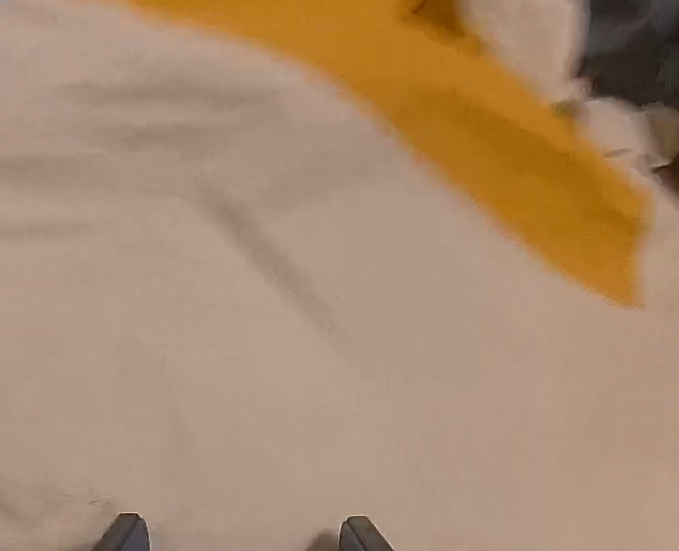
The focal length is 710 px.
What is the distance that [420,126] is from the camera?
24.9 centimetres

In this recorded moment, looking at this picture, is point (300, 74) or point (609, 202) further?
point (609, 202)

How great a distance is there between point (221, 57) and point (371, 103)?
0.179ft

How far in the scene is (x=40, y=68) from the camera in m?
0.206

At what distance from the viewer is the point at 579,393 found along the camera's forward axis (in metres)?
0.244

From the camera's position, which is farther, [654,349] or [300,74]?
[654,349]

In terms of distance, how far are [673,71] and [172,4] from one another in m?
0.281

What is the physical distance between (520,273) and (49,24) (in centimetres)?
18.6

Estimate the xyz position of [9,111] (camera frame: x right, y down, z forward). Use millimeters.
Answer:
(-99, -53, 198)

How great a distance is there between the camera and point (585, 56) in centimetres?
33.2

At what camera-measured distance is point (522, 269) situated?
254 millimetres

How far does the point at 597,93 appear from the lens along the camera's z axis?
1.161 ft

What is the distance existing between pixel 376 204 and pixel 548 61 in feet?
0.446

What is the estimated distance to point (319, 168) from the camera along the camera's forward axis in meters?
0.226

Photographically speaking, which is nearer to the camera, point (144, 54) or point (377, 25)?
point (144, 54)

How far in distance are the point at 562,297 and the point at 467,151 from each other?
64 millimetres

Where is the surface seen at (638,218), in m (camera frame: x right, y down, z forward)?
(0.131, -0.028, 0.291)

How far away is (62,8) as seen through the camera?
0.219 m

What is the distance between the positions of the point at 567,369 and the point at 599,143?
148mm

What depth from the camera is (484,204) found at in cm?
25.6

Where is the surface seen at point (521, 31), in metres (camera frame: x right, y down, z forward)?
(0.084, -0.111, 0.302)
